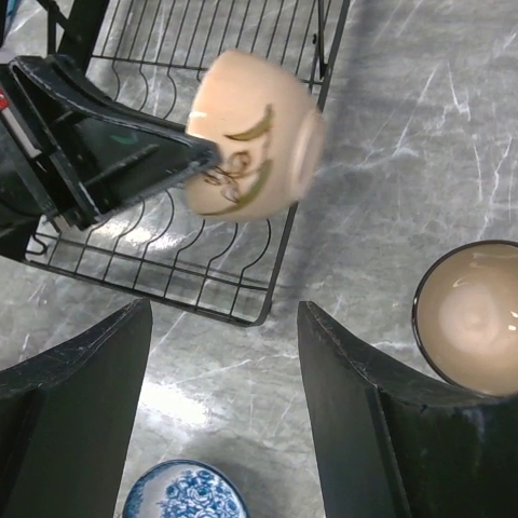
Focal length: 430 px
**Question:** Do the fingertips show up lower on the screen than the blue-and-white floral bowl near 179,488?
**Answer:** No.

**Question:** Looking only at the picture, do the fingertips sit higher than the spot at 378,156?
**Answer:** No.

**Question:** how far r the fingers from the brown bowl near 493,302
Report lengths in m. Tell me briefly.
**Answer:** Close to 0.32m.

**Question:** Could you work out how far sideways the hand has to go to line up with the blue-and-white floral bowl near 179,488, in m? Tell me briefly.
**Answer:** Roughly 0.05m to the left.

